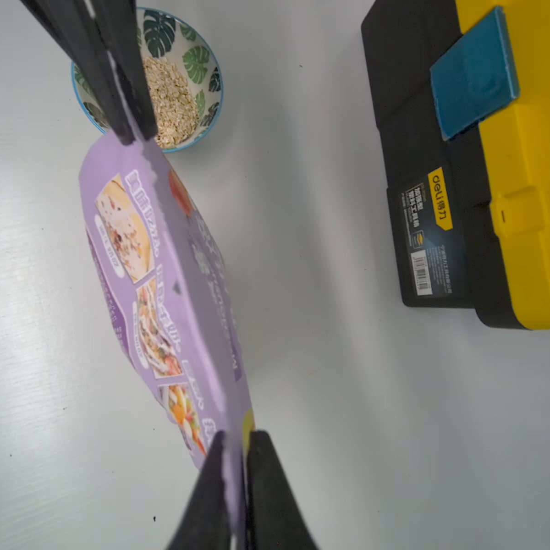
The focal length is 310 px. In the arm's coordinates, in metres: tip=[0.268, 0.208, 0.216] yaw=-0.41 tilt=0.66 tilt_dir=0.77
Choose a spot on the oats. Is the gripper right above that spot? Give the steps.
Oats: pixel (173, 105)
Where the gripper would land: (180, 358)
Gap right in the image ≈ -0.018 m
Gap up in the image ≈ 0.212 m
Image right, in the arm's axes = (cos(yaw), sin(yaw)) = (cos(-0.41), sin(-0.41)) = (0.917, -0.399)
Image up, in the arm's axes = (-sin(yaw), cos(yaw)) = (0.399, 0.917)
Move = gap right × image right + gap up × image up = -0.018 × (0.917, -0.399) + 0.212 × (0.399, 0.917) = (0.068, 0.202) m
New position = tip + move = (0.268, 0.208) + (0.068, 0.202) = (0.336, 0.410) m
Distance to move = √(0.068² + 0.202²) = 0.213 m
Lined up (within 0.02 m)? 0.213 ≥ 0.02, so no
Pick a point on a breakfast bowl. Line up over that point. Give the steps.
Breakfast bowl: pixel (199, 59)
Where the gripper would land: (180, 358)
Gap right in the image ≈ 0.002 m
Gap up in the image ≈ 0.251 m
Image right, in the arm's axes = (cos(yaw), sin(yaw)) = (cos(-0.41), sin(-0.41)) = (0.917, -0.399)
Image up, in the arm's axes = (-sin(yaw), cos(yaw)) = (0.399, 0.917)
Move = gap right × image right + gap up × image up = 0.002 × (0.917, -0.399) + 0.251 × (0.399, 0.917) = (0.102, 0.229) m
New position = tip + move = (0.268, 0.208) + (0.102, 0.229) = (0.370, 0.437) m
Distance to move = √(0.102² + 0.229²) = 0.251 m
Lined up to begin with (within 0.02 m)? 0.251 ≥ 0.02, so no
